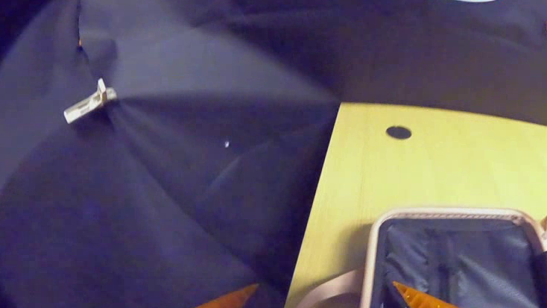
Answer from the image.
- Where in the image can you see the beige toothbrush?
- Beige toothbrush not found
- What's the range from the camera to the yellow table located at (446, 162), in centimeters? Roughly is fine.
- 35cm
